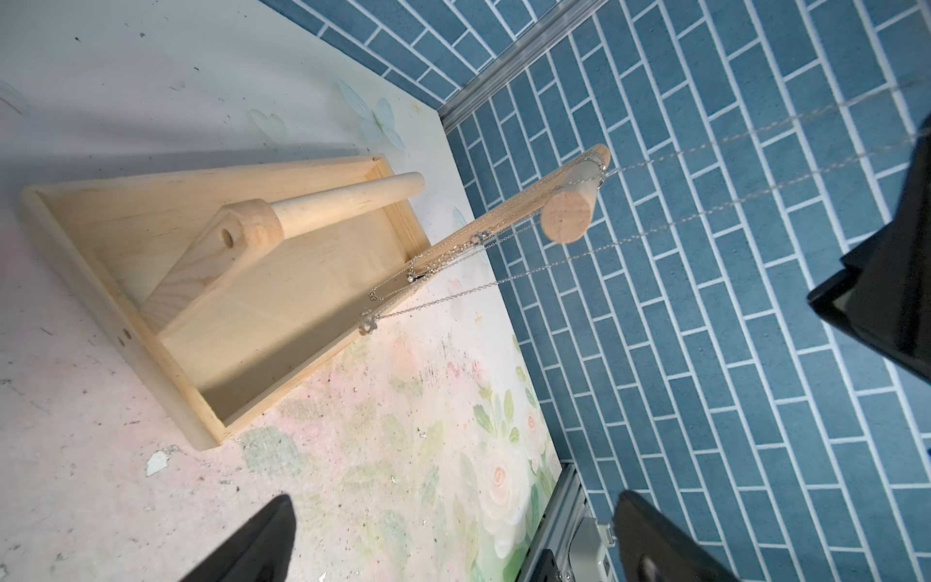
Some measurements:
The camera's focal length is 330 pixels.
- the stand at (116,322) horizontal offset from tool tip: Left: 18.3 centimetres.
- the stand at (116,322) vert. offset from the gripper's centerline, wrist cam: Up: 0.4 centimetres.
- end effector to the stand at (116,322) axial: 9.3 centimetres.
